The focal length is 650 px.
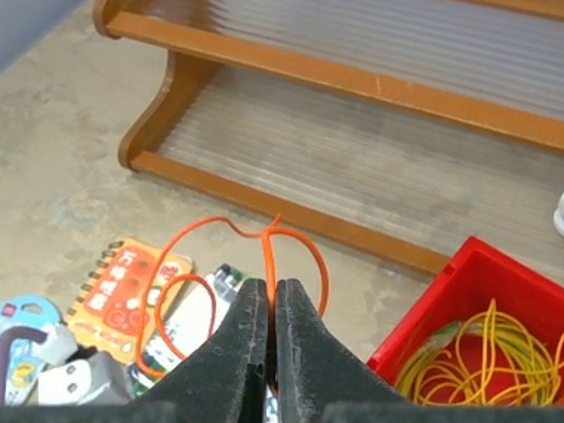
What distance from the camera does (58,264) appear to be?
596 mm

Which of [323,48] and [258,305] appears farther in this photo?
[323,48]

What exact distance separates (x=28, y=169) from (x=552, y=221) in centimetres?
51.4

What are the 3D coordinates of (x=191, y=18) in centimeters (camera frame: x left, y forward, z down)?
(7.5, 53.8, -16.1)

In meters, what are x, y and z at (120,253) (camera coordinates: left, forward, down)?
(0.146, 0.579, 0.038)

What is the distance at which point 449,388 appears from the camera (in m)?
0.47

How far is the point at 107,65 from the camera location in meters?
0.75

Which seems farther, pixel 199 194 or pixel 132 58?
pixel 132 58

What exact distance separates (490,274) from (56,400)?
30.5 centimetres

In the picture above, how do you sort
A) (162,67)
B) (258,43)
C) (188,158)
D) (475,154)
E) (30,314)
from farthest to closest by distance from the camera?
(162,67)
(188,158)
(475,154)
(30,314)
(258,43)

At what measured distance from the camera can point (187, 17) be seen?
54.1 cm

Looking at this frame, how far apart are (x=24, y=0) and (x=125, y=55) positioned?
0.578ft

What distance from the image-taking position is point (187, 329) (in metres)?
0.53

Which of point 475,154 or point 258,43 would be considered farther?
point 475,154

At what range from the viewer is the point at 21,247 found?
0.61 metres

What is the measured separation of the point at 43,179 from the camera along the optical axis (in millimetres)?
659

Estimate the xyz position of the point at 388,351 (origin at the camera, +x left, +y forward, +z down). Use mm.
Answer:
(-70, 422, 92)

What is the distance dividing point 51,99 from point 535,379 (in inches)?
22.65

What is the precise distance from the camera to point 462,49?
48.3 centimetres

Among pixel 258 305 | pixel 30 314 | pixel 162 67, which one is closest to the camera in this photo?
pixel 258 305

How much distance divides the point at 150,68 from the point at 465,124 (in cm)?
42.2

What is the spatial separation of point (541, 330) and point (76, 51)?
0.60m

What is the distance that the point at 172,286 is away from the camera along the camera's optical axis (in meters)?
0.55
